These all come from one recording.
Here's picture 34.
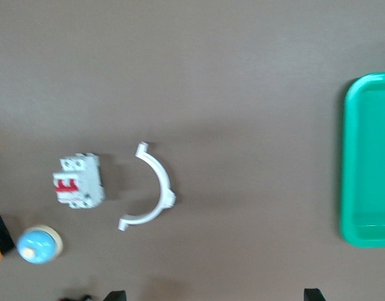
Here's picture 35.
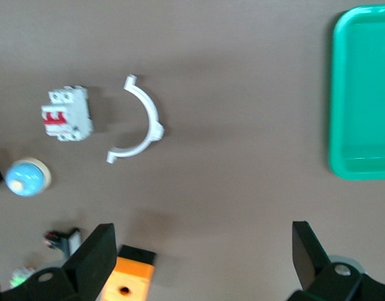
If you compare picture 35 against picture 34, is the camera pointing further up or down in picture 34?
up
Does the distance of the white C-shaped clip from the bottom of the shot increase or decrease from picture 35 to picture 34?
decrease
